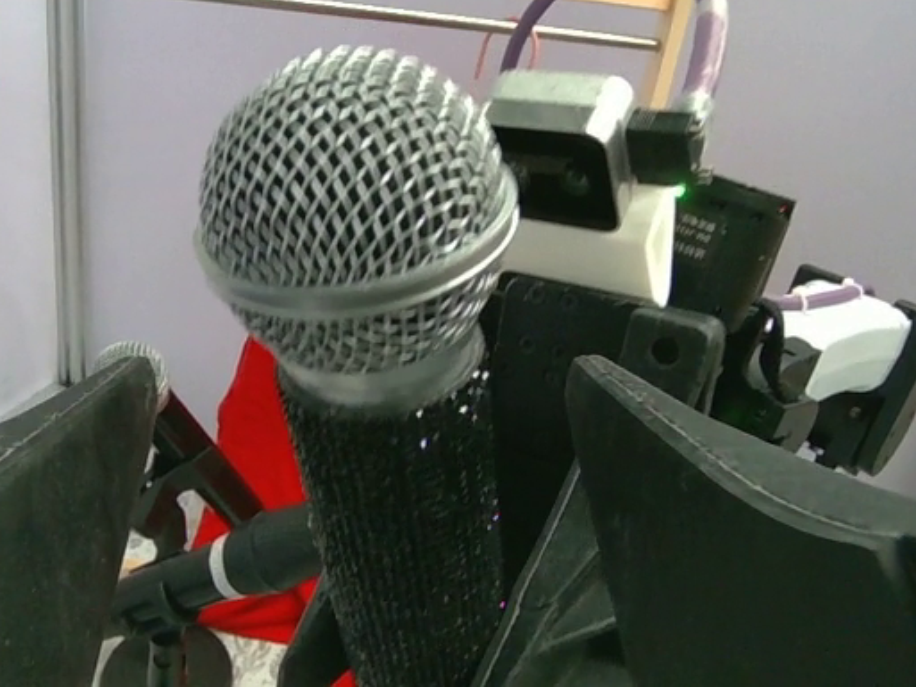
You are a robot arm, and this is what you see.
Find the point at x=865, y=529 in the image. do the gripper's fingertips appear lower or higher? Higher.
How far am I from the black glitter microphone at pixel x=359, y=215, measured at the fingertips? About 5.3 cm.
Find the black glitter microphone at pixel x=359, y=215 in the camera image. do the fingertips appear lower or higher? Lower.
